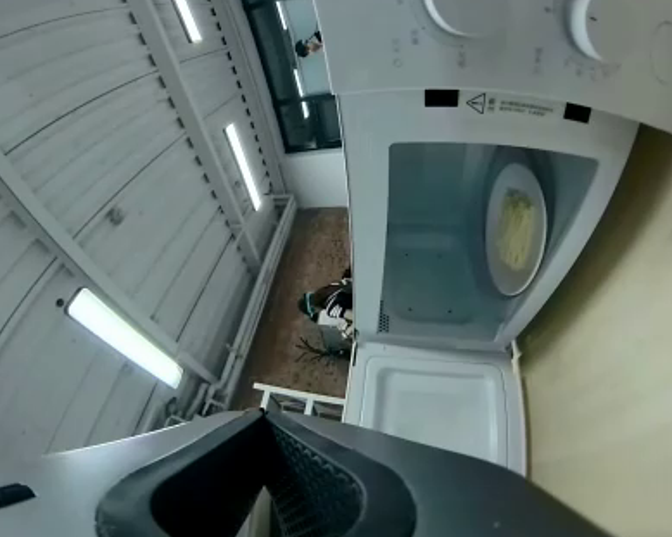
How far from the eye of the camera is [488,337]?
37.5 cm

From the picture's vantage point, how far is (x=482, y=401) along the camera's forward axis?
336 millimetres

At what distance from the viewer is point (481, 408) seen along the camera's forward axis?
330 millimetres

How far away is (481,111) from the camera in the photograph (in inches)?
6.39

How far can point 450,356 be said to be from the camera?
0.38 meters

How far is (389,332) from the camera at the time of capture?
1.296ft

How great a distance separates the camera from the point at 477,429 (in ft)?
1.03

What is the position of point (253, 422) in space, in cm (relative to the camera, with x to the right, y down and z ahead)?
(-2.9, 5.9, 8.6)

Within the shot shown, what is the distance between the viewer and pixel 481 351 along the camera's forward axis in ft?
1.25

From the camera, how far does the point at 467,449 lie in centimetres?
29.6
